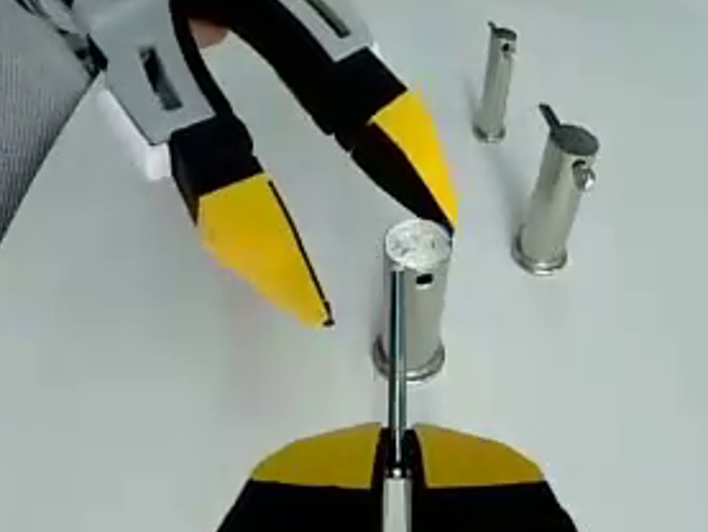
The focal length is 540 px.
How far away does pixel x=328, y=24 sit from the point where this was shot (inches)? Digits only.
7

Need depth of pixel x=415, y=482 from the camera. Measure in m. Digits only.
0.10

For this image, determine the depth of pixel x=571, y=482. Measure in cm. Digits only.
16

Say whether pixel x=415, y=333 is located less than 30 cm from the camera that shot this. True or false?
true

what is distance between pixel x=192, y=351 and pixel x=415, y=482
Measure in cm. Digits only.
13

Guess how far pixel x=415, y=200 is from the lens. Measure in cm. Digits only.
18

